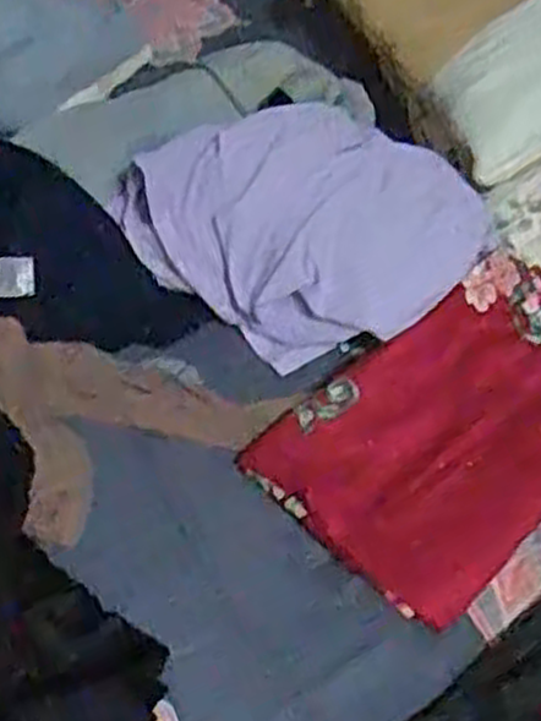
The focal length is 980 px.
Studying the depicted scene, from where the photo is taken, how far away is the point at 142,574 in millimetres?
663

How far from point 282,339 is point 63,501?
208 millimetres

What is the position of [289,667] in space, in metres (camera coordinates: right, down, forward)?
(0.012, 0.195, 0.627)

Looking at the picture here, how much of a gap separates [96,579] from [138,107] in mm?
454

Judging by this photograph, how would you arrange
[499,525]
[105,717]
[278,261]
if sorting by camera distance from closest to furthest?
1. [105,717]
2. [499,525]
3. [278,261]

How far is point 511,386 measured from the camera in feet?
2.421

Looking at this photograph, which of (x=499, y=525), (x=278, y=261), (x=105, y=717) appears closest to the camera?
(x=105, y=717)

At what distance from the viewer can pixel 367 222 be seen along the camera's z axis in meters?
0.751

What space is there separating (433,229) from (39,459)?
13.52 inches

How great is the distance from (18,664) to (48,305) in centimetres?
28.4

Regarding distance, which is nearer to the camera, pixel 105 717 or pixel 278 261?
pixel 105 717

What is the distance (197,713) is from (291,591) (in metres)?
0.100

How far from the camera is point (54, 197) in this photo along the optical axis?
2.694ft

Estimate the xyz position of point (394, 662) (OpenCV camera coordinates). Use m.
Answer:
(0.078, 0.190, 0.622)

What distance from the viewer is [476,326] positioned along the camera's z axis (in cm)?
76.2

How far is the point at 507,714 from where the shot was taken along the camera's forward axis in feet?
1.905

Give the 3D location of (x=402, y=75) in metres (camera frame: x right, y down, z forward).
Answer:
(0.116, -0.251, 0.852)

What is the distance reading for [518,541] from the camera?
2.189 ft

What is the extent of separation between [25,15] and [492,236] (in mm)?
615

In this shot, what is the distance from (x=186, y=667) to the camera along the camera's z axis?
0.628 metres

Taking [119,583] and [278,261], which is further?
[278,261]

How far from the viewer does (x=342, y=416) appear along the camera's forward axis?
2.365 feet
